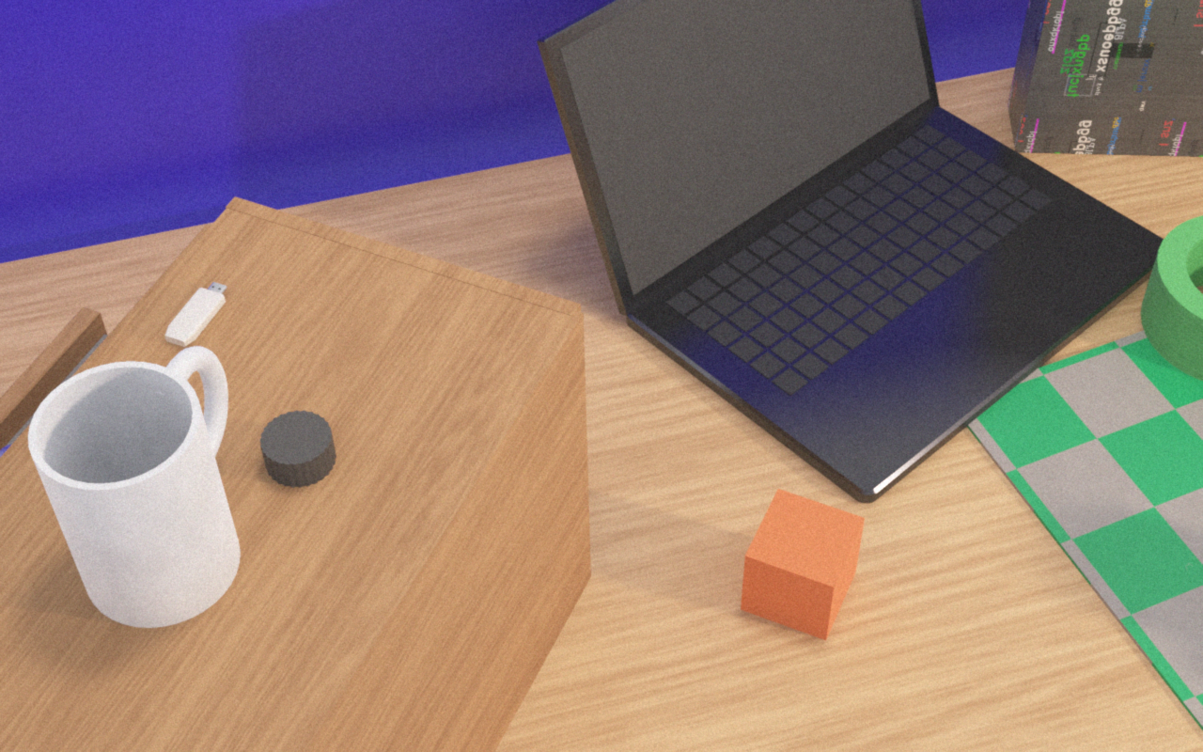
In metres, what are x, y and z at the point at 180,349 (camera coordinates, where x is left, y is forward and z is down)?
(0.199, 0.804, -0.013)

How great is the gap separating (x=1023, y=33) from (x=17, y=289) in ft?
2.36

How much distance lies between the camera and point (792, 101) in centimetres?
114.8

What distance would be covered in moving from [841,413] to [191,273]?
16.20 inches

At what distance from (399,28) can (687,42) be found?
211 millimetres

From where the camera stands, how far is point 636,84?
3.473 feet

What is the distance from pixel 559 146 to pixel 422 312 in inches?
18.88

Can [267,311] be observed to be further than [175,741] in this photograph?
Yes

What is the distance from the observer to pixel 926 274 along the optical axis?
112.2 centimetres

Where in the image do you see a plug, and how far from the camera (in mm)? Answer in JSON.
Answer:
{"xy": [195, 315], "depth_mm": 812}

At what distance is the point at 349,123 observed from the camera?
1.21m

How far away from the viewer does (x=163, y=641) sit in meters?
0.69

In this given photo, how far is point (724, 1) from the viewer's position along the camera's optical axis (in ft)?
3.56

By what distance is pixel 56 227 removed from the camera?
3.936 ft

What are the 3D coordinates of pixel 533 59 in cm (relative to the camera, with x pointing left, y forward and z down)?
(4.8, 120.9, -22.5)

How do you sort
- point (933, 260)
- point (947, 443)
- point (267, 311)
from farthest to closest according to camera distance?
point (933, 260)
point (947, 443)
point (267, 311)

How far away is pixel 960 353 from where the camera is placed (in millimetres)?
1075

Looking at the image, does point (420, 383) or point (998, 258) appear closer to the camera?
point (420, 383)

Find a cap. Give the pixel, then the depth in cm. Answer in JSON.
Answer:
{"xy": [298, 448], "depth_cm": 74.1}
